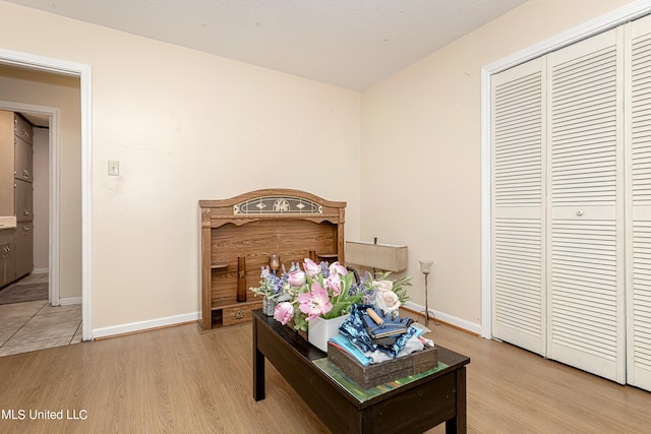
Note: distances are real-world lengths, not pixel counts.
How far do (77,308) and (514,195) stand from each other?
14.3 ft

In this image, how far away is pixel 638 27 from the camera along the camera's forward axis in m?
1.80

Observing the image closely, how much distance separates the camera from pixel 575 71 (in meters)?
2.06

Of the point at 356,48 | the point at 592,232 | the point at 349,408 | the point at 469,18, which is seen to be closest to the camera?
the point at 349,408

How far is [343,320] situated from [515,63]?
233 cm

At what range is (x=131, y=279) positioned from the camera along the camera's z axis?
2729 millimetres

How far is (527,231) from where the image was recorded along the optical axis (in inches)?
91.8

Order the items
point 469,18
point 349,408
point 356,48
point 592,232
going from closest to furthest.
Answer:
point 349,408 → point 592,232 → point 469,18 → point 356,48

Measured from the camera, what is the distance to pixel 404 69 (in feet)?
10.9

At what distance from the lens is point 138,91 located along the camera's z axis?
8.95 ft

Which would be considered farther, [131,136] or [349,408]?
[131,136]

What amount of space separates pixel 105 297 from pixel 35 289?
2.69 metres

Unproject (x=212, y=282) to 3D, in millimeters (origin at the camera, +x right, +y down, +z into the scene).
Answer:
(-1072, 615, 3002)

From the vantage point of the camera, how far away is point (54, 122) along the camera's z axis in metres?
3.48

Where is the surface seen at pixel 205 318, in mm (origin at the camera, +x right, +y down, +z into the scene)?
(-1025, 872, 2723)

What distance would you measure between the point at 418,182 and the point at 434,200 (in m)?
0.28

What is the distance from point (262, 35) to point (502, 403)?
311 centimetres

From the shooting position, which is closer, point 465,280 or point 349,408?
point 349,408

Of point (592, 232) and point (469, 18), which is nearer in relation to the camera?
point (592, 232)

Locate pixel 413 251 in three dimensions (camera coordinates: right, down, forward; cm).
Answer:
(89, 35, 322)

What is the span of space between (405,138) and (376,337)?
266 centimetres

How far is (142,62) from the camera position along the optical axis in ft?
8.99

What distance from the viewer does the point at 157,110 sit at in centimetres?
281
